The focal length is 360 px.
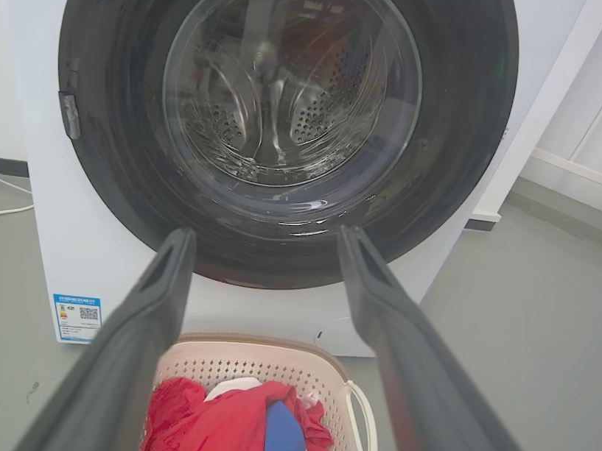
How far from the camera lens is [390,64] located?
0.418m

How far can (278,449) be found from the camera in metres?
0.467

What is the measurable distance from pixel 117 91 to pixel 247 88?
0.150 metres

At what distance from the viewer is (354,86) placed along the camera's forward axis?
44.9 centimetres

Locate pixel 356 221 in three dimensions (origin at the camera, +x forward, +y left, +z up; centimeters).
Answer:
(49.4, -7.3, 0.6)

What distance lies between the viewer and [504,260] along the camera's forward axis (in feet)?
4.055

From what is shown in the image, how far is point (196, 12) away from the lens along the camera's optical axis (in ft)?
1.185

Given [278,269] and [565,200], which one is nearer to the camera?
[278,269]

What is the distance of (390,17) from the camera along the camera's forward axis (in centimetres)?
37.6

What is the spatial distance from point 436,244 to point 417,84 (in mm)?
261

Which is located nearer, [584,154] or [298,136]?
[298,136]

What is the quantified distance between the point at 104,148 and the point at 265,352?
37.0cm

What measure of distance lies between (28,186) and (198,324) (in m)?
0.763

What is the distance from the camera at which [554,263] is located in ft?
4.271

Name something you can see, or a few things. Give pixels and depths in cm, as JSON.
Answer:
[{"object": "steel drum", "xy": [322, 113], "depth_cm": 47.4}]

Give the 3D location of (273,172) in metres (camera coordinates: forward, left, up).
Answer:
(0.513, 0.041, 0.076)

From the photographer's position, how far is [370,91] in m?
0.450

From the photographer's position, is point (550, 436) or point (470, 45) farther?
point (550, 436)
